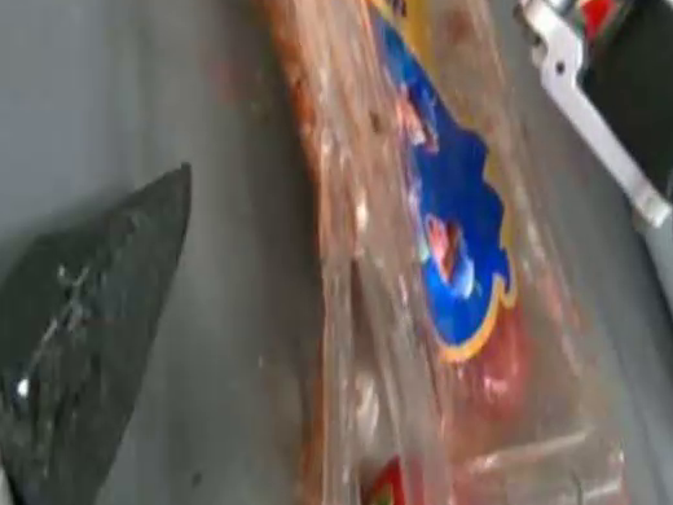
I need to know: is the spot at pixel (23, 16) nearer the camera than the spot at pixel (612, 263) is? Yes.
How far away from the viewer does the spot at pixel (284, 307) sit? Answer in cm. 14.6
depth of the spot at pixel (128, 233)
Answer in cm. 10.1
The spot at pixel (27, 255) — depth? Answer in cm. 9.7
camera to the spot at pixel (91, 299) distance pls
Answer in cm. 9.1
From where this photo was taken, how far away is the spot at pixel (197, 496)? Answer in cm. 11.6
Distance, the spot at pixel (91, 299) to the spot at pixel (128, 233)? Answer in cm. 1.2
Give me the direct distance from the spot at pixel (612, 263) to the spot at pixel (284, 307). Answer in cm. 23.5
